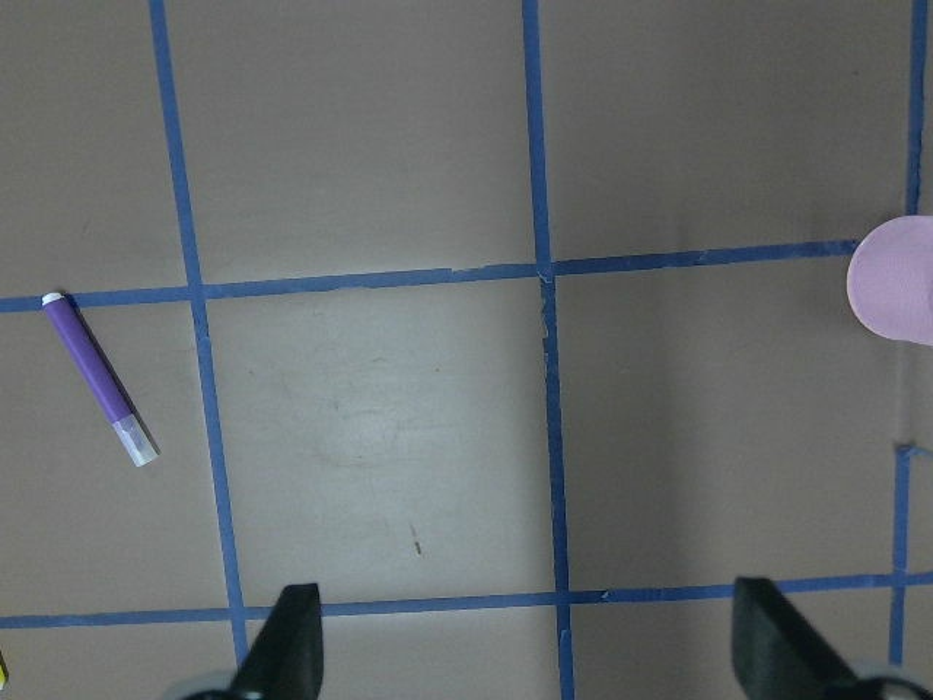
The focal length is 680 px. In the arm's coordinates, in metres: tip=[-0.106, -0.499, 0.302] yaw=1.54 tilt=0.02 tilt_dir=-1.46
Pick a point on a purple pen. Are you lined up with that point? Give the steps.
Purple pen: at (60, 312)
Spot straight below the gripper: (502, 382)
Gap right in the picture ≈ -0.304 m
Gap up in the picture ≈ 0.057 m
Picture right, in the arm's axes = (cos(yaw), sin(yaw)) = (cos(1.54), sin(1.54)) = (0.031, 1.000)
Picture up, in the arm's axes = (-sin(yaw), cos(yaw)) = (-1.000, 0.031)
Move = gap right * picture right + gap up * picture up = -0.304 * (0.031, 1.000) + 0.057 * (-1.000, 0.031) = (-0.066, -0.302) m
Target = tip + move = (-0.106, -0.499) + (-0.066, -0.302) = (-0.172, -0.801) m
Distance to move = sqrt((-0.066)^2 + (-0.302)^2) = 0.309 m
Lined up (within 0.02 m)? 0.309 >= 0.02, so no
